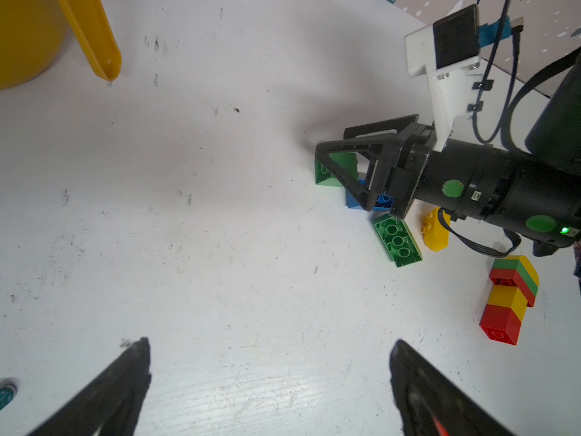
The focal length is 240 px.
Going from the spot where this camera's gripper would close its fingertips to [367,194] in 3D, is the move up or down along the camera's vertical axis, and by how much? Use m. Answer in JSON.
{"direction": "up", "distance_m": 0.070}

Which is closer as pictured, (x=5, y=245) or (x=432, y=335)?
(x=5, y=245)

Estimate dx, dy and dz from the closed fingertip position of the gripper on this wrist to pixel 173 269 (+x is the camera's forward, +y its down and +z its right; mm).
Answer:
(122, -4, -100)

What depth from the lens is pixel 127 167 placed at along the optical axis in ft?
0.686

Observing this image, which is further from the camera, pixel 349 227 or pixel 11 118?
pixel 349 227

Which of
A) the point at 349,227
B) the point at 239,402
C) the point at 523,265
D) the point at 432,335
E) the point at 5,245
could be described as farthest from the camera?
the point at 523,265

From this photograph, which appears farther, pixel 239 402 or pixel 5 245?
pixel 239 402

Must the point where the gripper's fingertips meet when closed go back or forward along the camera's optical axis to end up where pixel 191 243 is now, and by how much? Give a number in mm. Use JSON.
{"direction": "forward", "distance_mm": 132}

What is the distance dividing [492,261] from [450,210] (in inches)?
12.18

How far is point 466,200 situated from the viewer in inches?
8.53

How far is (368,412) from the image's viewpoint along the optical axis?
29.9 cm

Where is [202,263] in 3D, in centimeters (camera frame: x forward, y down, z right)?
(23.1, 4.1, -8.6)

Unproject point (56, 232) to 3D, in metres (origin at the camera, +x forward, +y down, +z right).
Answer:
(0.180, 0.011, -0.189)

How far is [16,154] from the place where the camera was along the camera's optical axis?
173 mm

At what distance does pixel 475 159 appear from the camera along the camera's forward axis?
0.213 meters

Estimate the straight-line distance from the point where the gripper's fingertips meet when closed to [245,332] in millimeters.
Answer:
162

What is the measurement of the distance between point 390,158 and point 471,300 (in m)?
0.332

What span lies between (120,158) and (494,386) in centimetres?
59.0

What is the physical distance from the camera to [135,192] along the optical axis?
210 millimetres

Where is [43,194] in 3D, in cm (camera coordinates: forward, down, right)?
(17.8, -1.8, -20.0)

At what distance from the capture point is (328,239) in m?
0.302

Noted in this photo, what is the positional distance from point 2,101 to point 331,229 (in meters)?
0.325

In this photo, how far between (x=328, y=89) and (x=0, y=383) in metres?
0.413

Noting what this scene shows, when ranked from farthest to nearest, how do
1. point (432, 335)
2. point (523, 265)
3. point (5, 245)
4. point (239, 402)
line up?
point (523, 265)
point (432, 335)
point (239, 402)
point (5, 245)

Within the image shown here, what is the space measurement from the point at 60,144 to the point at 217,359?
0.736 ft

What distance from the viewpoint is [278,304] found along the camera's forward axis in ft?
0.862

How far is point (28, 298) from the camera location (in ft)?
0.552
